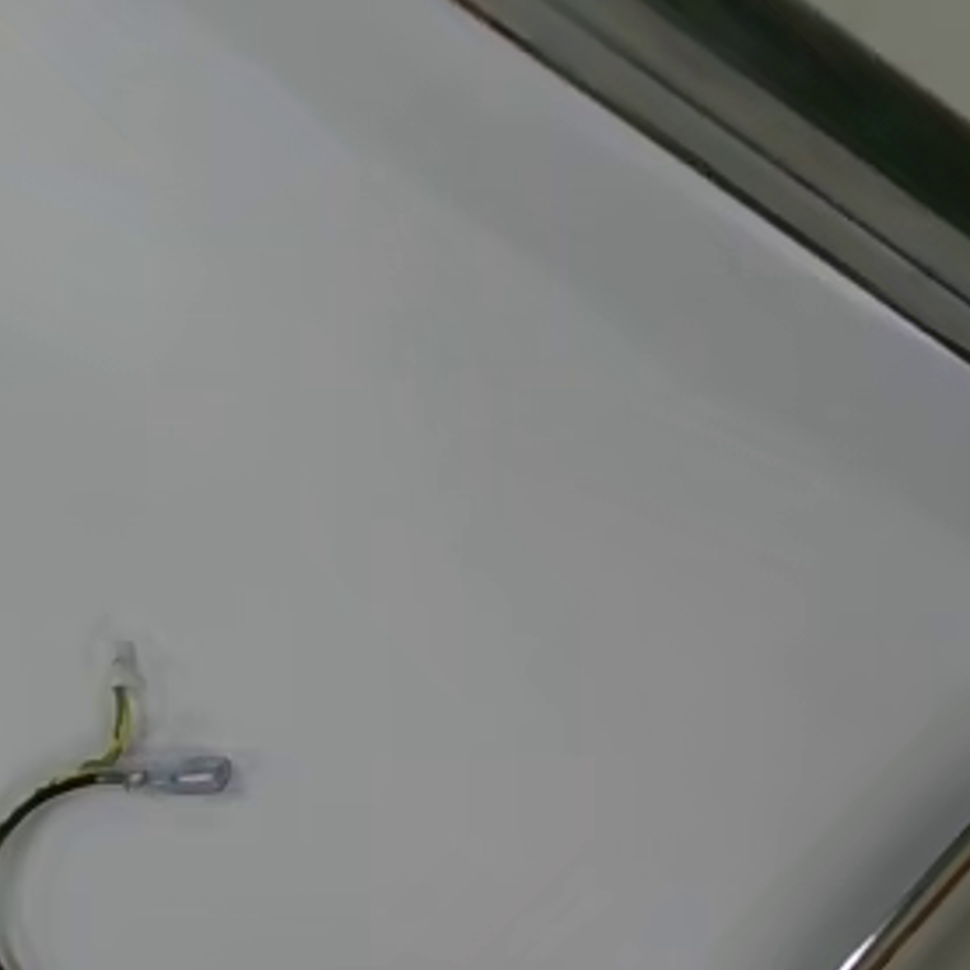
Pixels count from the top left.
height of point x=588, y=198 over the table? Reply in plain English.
Its height is 0.0 centimetres.
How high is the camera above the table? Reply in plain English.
It's 22.3 centimetres up.
